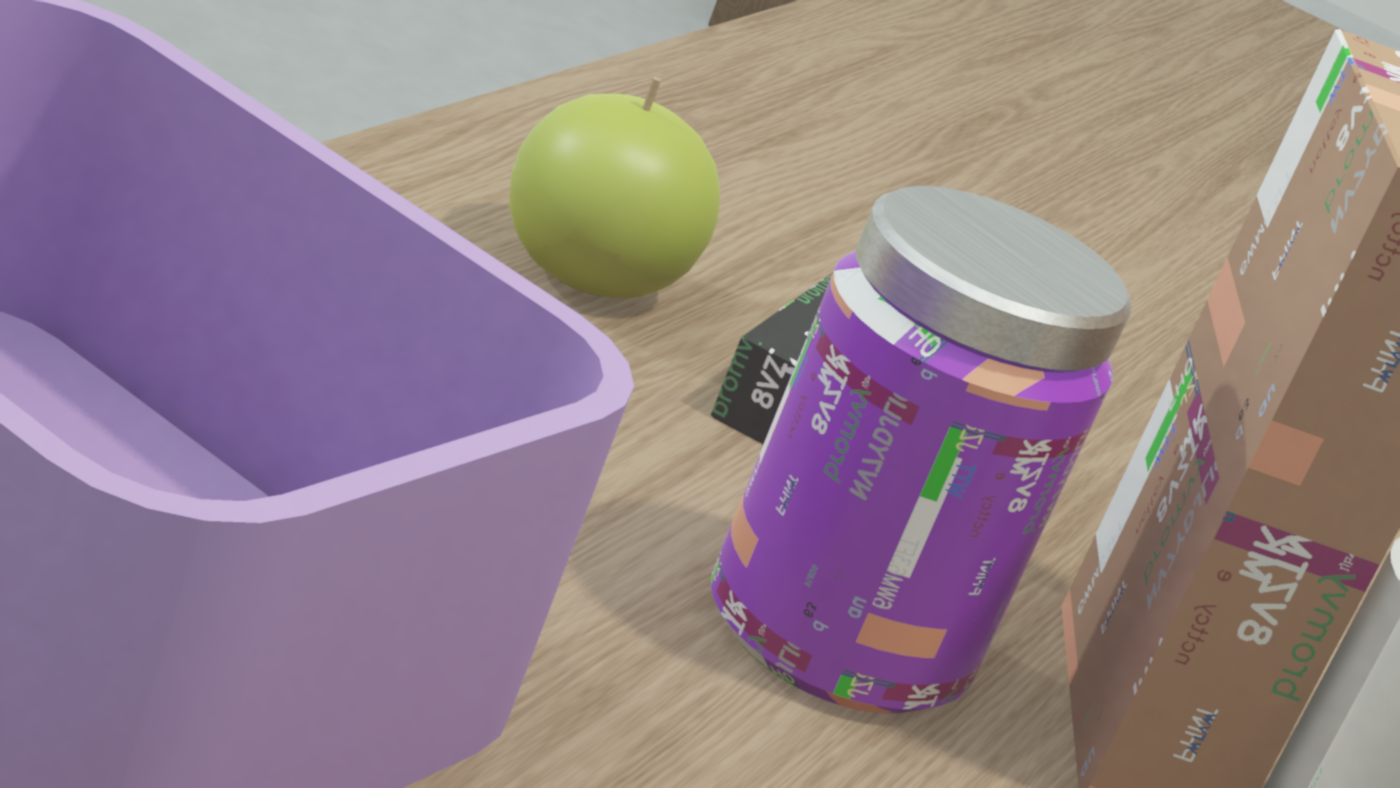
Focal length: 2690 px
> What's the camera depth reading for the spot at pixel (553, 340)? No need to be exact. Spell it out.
Fifty-eight centimetres
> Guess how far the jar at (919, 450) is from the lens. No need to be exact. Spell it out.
Sixty-two centimetres
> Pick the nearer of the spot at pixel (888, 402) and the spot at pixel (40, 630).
The spot at pixel (40, 630)
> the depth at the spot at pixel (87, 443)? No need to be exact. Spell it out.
Sixty-three centimetres
